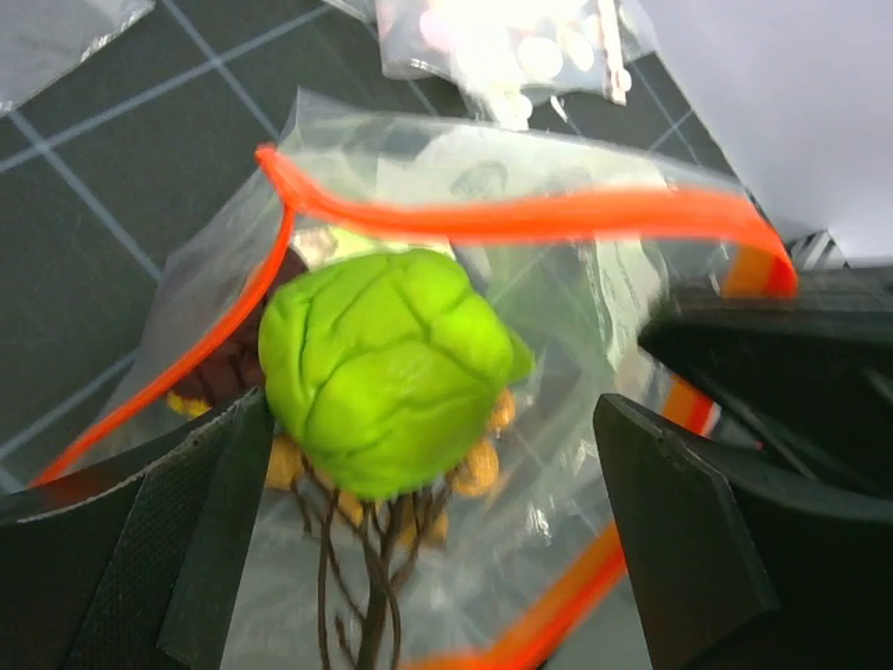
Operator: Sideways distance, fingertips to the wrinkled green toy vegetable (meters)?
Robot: 0.011 left
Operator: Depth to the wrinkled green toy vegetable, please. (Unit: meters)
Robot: 0.130
